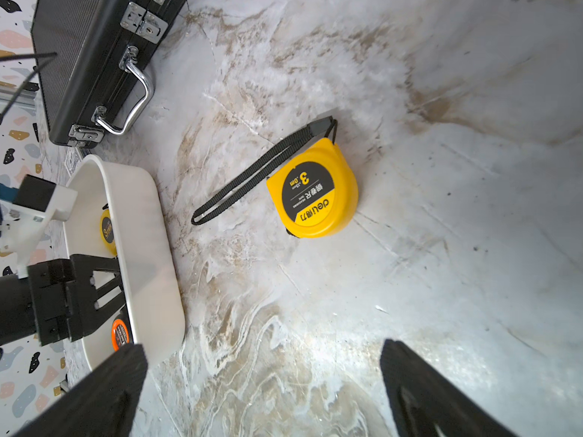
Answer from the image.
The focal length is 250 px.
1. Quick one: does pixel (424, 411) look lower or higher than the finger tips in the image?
lower
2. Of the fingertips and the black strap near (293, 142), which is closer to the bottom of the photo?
the fingertips
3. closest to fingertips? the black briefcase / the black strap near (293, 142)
the black strap
